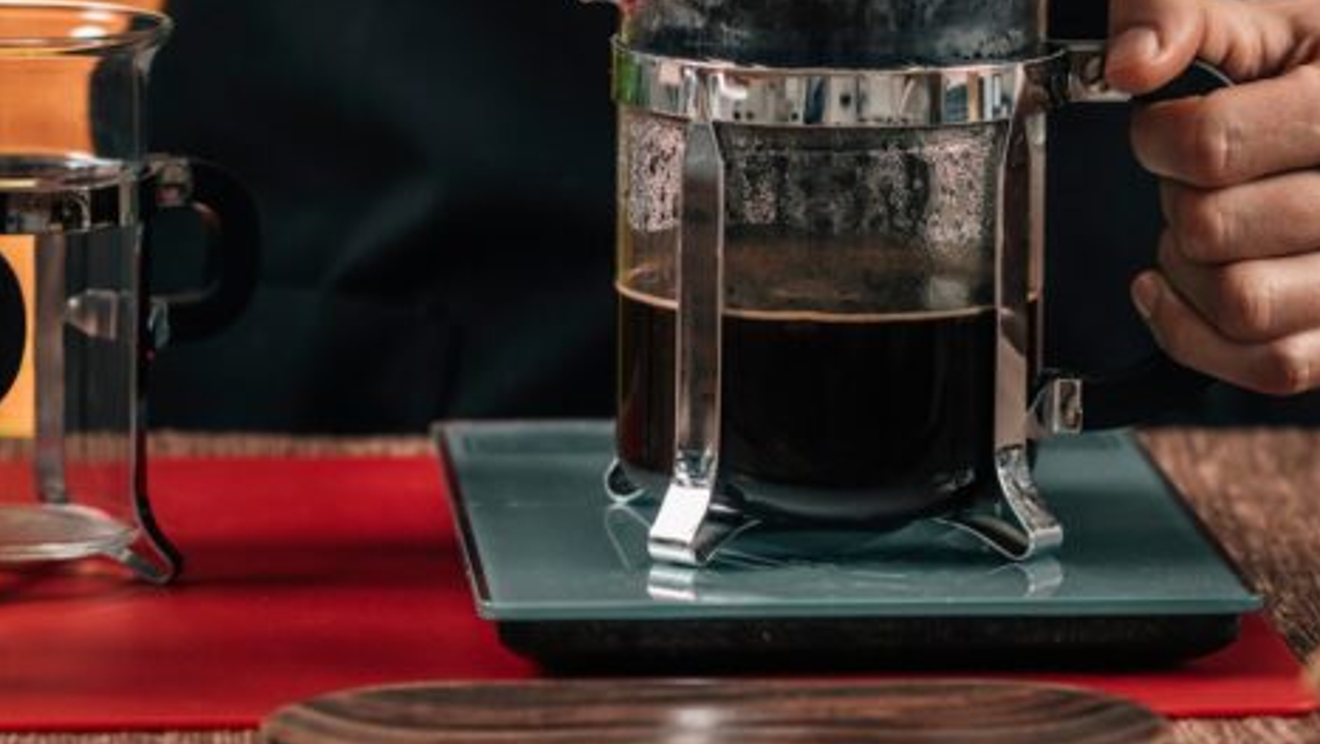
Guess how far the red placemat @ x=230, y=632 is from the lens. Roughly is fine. 1.13m.
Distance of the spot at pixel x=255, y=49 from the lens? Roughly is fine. 1.45m.
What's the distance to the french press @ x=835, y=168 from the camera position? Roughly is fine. 1.13m.
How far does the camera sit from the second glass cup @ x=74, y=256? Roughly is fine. 1.17m.
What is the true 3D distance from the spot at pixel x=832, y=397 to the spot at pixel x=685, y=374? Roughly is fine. 0.03m.
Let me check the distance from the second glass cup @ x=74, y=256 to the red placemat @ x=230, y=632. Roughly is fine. 0.10m.
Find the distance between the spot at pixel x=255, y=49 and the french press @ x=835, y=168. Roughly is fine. 0.36m.
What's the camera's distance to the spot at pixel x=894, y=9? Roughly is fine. 1.12m.
